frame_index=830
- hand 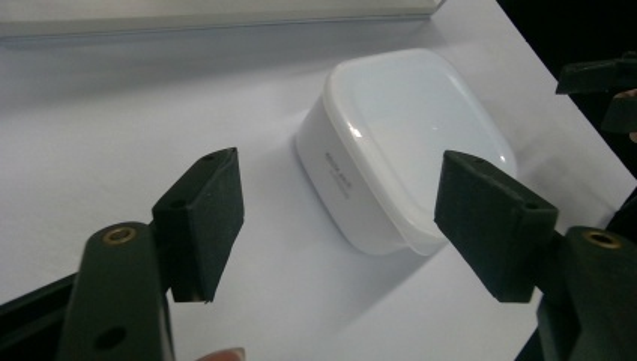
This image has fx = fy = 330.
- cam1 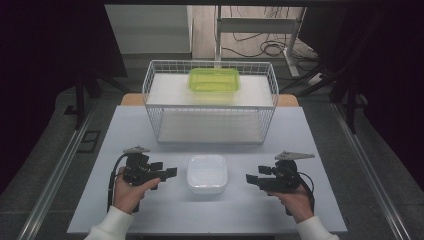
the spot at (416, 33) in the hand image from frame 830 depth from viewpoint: 365 mm
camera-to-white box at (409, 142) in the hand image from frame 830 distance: 181 mm
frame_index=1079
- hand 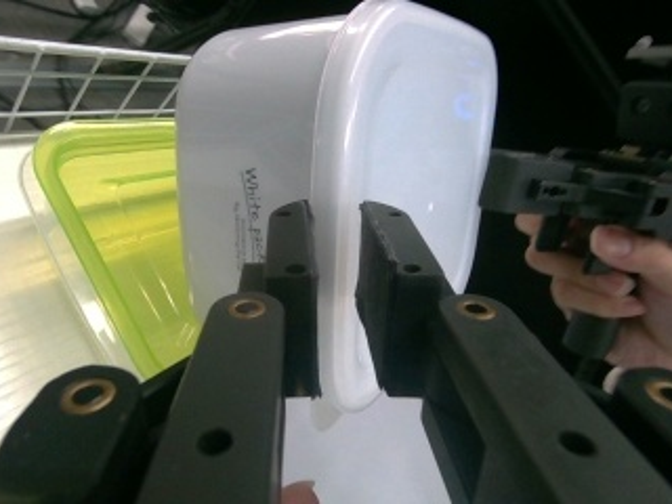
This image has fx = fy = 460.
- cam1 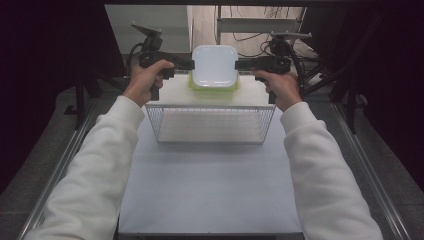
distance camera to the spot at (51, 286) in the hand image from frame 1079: 238 mm
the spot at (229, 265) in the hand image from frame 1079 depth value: 177 mm
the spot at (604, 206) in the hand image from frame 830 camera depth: 390 mm
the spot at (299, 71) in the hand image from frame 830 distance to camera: 259 mm
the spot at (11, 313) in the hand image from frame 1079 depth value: 217 mm
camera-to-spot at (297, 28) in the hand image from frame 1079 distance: 140 mm
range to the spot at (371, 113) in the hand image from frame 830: 177 mm
